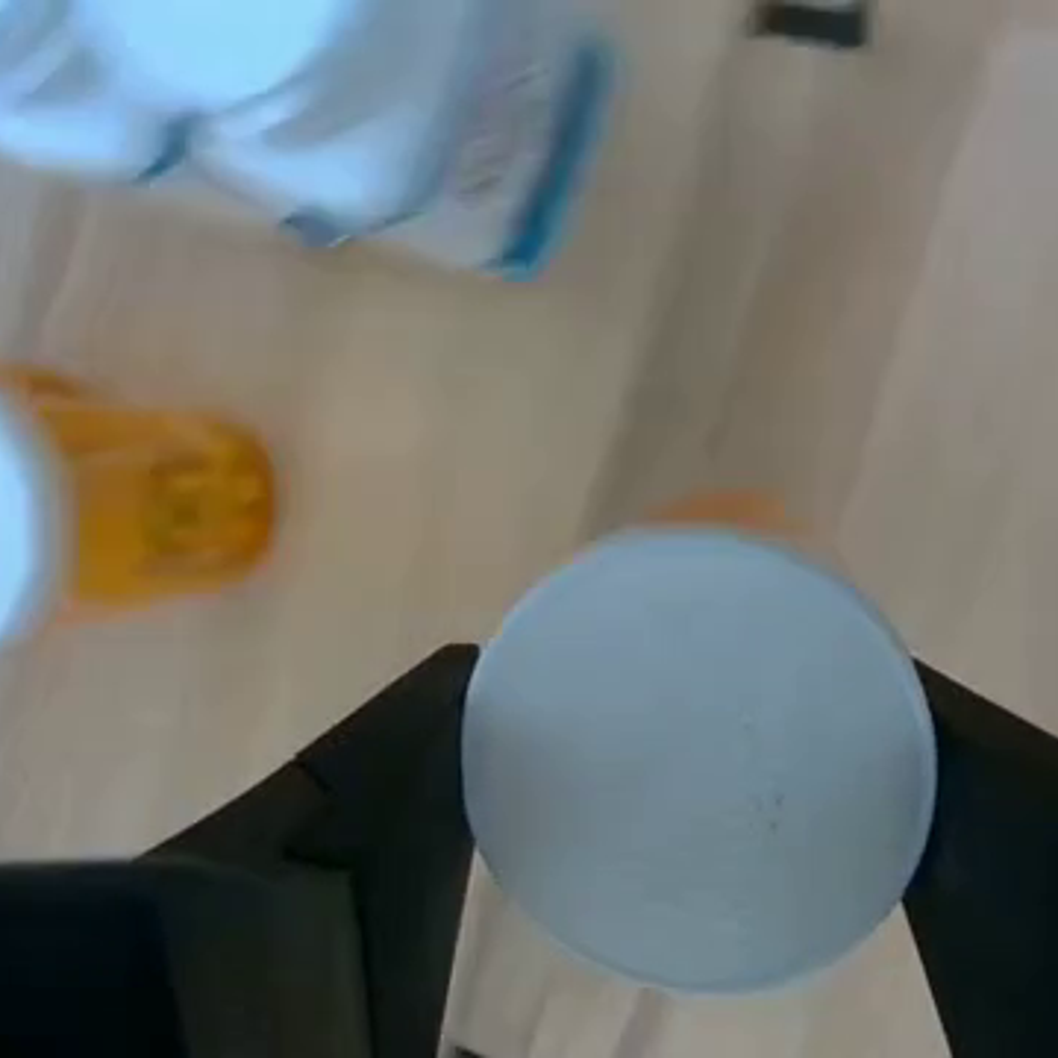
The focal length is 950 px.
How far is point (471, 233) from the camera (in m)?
0.156
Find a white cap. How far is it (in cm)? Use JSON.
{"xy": [703, 736], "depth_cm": 8.6}
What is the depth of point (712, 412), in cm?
32.4
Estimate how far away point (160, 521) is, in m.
0.173
